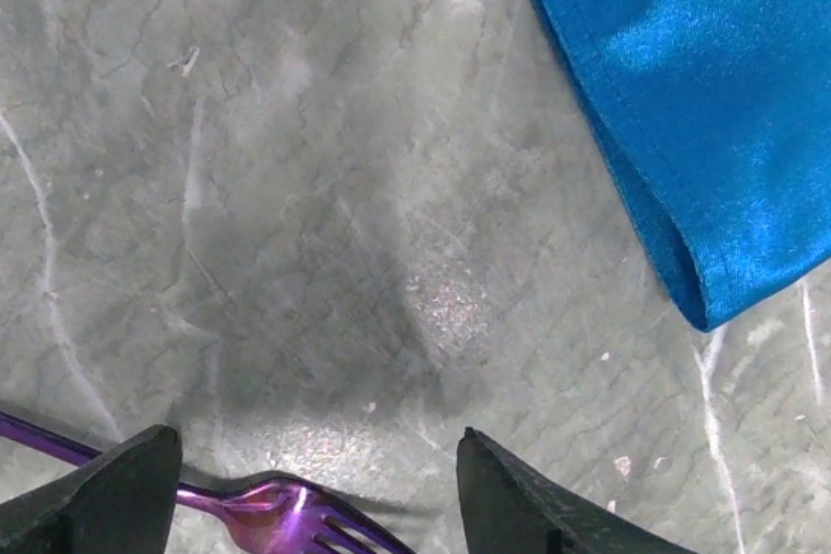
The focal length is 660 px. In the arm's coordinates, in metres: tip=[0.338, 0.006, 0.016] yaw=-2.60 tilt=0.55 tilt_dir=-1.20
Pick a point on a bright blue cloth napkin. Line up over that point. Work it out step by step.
Bright blue cloth napkin: at (786, 108)
Spot straight below the gripper: (312, 422)
Gap right in the image: about 0.099 m
Gap up in the image: about 0.072 m
Image right, in the arm's axes = (cos(yaw), sin(yaw)) = (cos(-2.60), sin(-2.60)) = (-0.857, -0.516)
Image up, in the arm's axes = (-sin(yaw), cos(yaw)) = (0.516, -0.857)
Move = gap right * image right + gap up * image up = 0.099 * (-0.857, -0.516) + 0.072 * (0.516, -0.857) = (-0.048, -0.113) m
New position = tip + move = (0.338, 0.006) + (-0.048, -0.113) = (0.290, -0.107) m
Distance to move = sqrt((-0.048)^2 + (-0.113)^2) = 0.123 m
Lined up before the move (within 0.02 m)? 0.123 >= 0.02, so no
